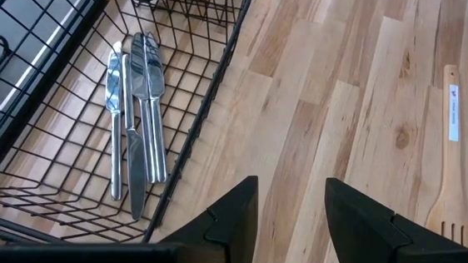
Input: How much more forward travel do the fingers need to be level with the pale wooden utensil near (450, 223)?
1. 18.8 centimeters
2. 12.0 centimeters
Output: 1. 18.8 centimeters
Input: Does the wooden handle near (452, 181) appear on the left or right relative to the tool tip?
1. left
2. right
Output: 2. right
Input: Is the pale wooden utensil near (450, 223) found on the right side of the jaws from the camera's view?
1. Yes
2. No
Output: 1. Yes
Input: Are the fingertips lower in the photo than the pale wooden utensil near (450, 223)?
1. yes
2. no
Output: 2. no
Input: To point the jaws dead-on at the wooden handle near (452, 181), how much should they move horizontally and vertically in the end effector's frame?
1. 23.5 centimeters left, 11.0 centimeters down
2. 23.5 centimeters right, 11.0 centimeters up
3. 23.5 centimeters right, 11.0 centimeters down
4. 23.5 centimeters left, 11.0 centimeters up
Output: 3. 23.5 centimeters right, 11.0 centimeters down
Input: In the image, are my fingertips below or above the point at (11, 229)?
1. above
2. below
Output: 1. above
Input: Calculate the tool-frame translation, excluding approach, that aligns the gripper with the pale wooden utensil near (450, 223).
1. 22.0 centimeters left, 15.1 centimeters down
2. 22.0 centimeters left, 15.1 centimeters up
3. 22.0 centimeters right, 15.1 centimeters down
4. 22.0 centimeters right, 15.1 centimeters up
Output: 3. 22.0 centimeters right, 15.1 centimeters down
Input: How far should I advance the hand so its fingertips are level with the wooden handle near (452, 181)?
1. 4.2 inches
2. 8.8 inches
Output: 2. 8.8 inches
